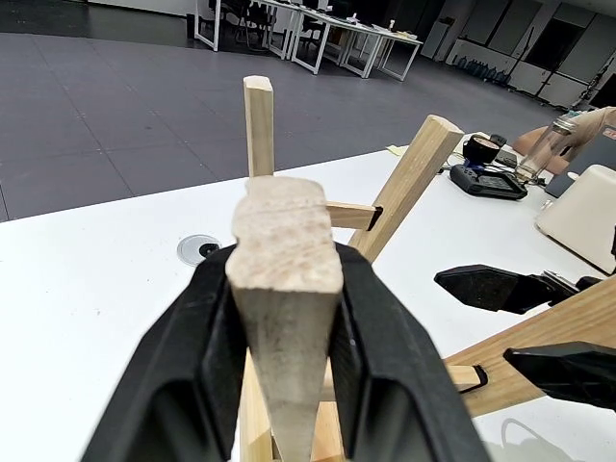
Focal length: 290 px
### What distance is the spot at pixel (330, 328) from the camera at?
6.9 cm.

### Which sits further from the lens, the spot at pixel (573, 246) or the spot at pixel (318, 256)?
The spot at pixel (573, 246).

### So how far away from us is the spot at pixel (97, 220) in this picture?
38.3 cm.

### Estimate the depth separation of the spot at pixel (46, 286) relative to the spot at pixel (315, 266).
24.0 cm.

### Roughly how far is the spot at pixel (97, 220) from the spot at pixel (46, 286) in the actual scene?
11.0 cm.

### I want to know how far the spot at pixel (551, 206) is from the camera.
64.3 cm.

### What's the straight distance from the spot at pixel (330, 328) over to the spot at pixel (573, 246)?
80.5 cm.

